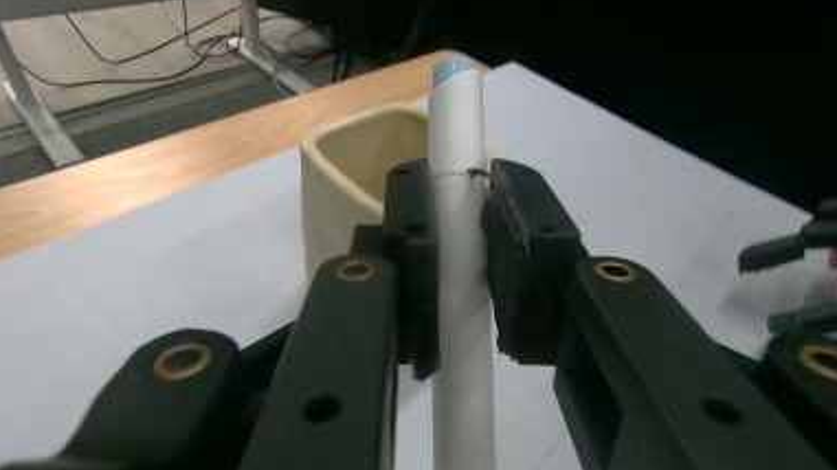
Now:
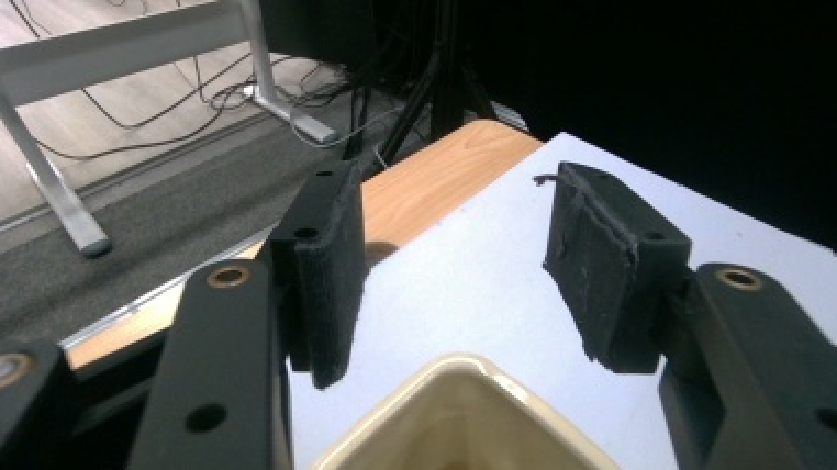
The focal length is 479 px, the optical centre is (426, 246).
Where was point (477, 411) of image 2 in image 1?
[410, 157]
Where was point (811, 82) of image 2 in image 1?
[735, 71]
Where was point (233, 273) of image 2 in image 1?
on the gripper
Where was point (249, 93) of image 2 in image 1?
[234, 44]
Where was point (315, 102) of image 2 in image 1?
[298, 60]
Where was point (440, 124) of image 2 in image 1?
hidden
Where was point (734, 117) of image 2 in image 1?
[673, 99]
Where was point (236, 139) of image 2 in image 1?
[218, 85]
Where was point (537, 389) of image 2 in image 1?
hidden
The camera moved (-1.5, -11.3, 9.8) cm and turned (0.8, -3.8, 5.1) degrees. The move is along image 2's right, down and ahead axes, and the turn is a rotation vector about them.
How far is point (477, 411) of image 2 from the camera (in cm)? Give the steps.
In image 1: (410, 157)
Lens distortion: small
With the camera's turn undone = (410, 157) rotated by (-0.8, 3.8, -5.1) degrees = (434, 164)
Shift in y = 164 - 411 = -247 px
Pixels from centre = 164 - 246 = -82 px
Depth = (focal length · move down - pixels from centre · move ahead) / shift = (479 · (-11.3) - (-82) · 9.8) / (-247) = (-5412.7 - (-803.6)) / (-247) = -4609.1 / (-247) = 18.7 cm
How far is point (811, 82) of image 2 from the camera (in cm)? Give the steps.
In image 1: (735, 71)
Lens distortion: small
With the camera's turn undone = (735, 71) rotated by (-0.8, 3.8, -5.1) degrees = (763, 42)
Shift in x = 763 - 811 = -48 px
Pixels from centre = 763 - 426 = 337 px
Depth = (focal length · move right - pixels from centre · move ahead) / shift = (479 · (-1.5) - 337 · 9.8) / (-48) = (-718.5 - 3302.6) / (-48) = -4021.1 / (-48) = 83.8 cm
